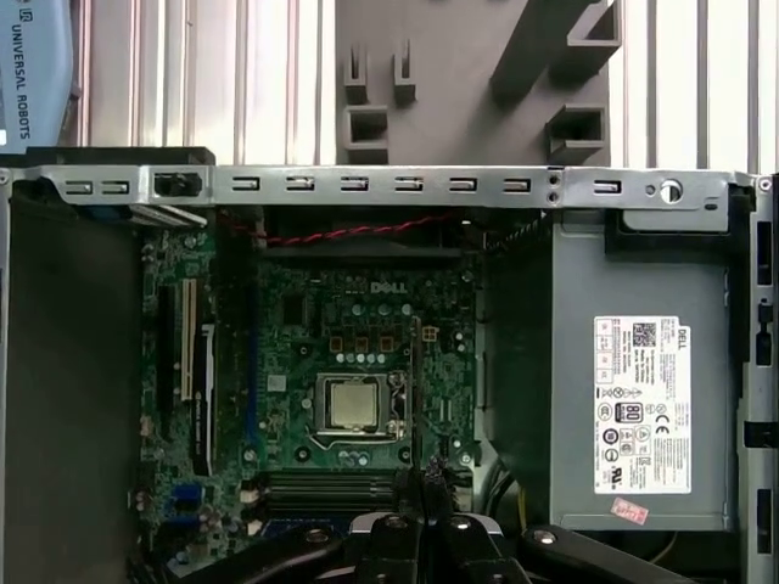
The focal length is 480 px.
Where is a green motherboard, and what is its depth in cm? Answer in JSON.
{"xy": [282, 374], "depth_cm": 35.1}
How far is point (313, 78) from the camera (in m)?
0.366
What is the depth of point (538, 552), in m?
0.107
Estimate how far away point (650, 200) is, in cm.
19.6
